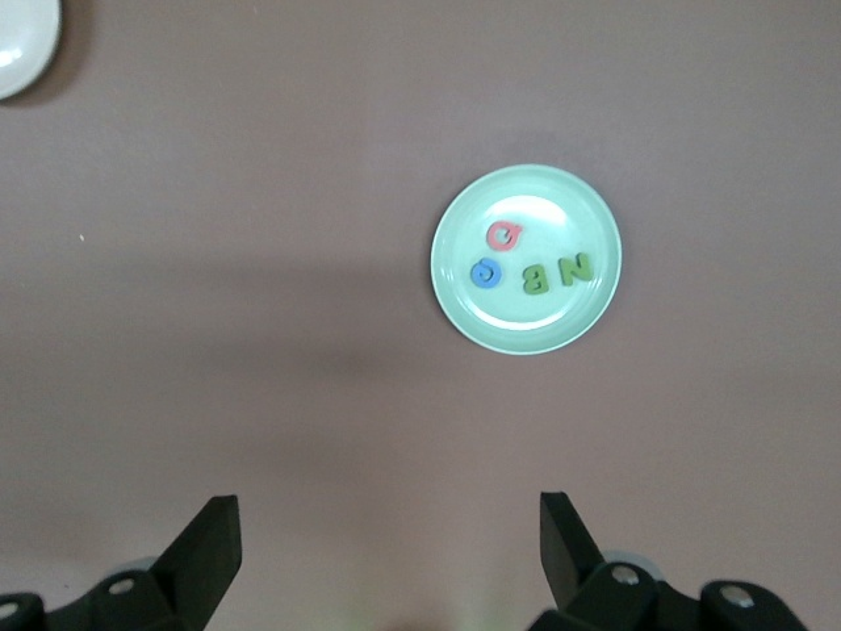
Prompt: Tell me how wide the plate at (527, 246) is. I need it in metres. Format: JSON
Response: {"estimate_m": 0.197}

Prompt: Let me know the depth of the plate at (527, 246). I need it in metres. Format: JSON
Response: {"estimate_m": 0.549}

